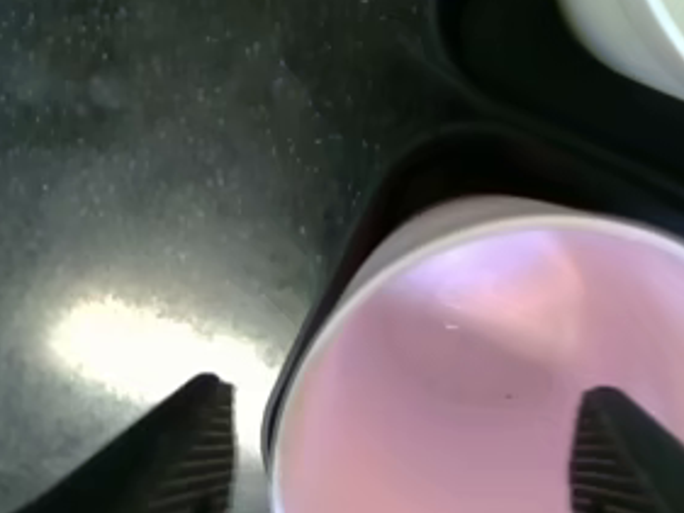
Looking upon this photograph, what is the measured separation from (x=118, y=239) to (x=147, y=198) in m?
0.01

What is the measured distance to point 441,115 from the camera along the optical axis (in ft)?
0.61

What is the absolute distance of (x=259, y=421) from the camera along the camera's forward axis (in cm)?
20.0

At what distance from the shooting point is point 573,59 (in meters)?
0.18

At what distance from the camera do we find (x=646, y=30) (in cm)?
10.8

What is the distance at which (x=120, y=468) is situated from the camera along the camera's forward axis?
0.276ft

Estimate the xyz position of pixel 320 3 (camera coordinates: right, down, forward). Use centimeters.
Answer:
(-0.5, -6.0, 18.3)

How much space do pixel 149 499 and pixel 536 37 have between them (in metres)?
0.14

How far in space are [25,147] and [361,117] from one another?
81mm

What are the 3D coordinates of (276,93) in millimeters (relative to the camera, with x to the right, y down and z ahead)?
(-16, -39, 187)

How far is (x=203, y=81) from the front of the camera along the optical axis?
0.612 ft

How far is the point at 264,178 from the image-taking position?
0.624 feet

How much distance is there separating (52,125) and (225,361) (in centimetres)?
7.1

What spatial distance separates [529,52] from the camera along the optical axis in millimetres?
183

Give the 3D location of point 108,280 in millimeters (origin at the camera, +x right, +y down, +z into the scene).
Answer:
(-57, 6, 195)

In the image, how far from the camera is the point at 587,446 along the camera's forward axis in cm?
8.6

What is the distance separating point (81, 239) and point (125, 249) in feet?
0.04

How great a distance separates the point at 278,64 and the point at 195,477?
11.5 centimetres
